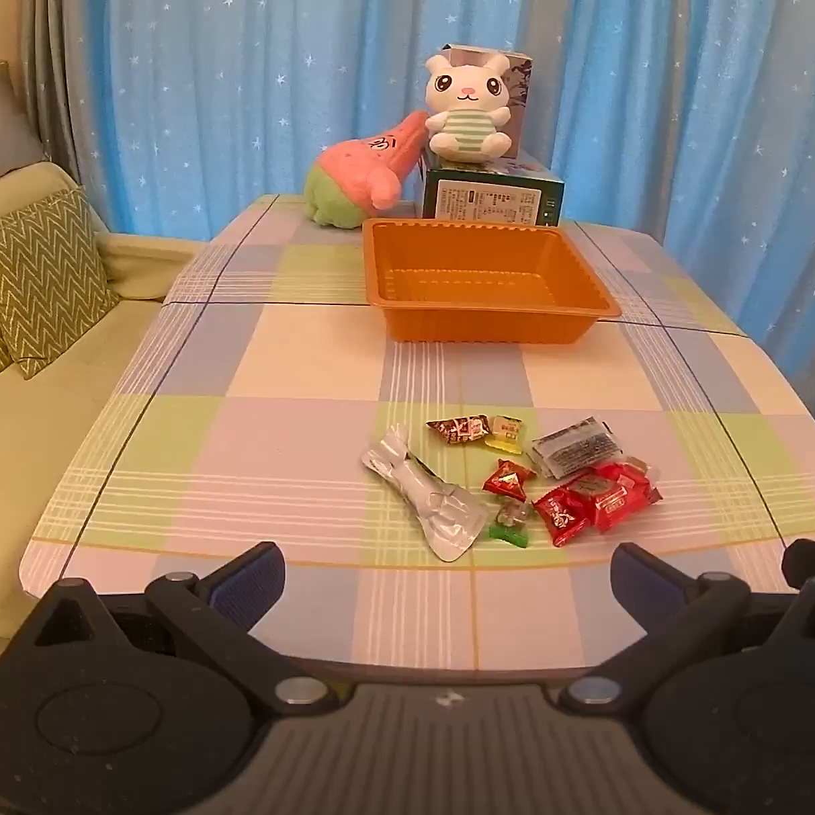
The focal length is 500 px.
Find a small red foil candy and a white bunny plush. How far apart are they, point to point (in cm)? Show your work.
Small red foil candy: pixel (560, 508), depth ≈ 36.1 cm
White bunny plush: pixel (467, 98), depth ≈ 60.6 cm
Offset in the image plane ≈ 52.8 cm
Depth offset = 60.6 - 36.1 = 24.5 cm
Distance = sqrt(offset in the image plane^2 + depth offset^2) = sqrt(52.8^2 + 24.5^2) = 58.2 cm
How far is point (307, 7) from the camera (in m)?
0.735
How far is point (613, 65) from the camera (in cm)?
79.0
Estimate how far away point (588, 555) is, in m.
0.354
